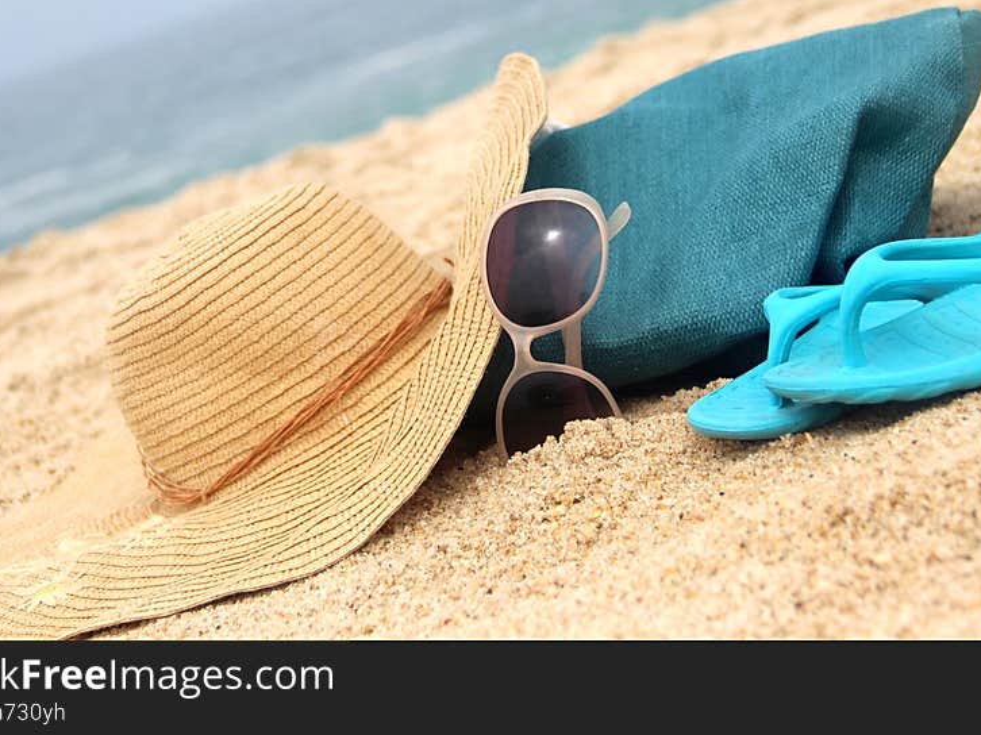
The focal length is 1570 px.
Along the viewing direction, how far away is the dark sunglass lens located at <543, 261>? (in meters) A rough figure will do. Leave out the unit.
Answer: 0.79
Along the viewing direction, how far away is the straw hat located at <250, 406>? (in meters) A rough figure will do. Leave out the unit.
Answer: 0.85
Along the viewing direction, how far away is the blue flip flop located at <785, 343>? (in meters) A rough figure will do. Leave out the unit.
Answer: 0.75
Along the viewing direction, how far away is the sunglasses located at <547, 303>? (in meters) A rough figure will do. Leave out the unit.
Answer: 0.80
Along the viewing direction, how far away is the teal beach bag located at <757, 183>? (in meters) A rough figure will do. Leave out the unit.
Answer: 0.84
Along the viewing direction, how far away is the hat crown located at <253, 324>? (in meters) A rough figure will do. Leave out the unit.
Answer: 0.84
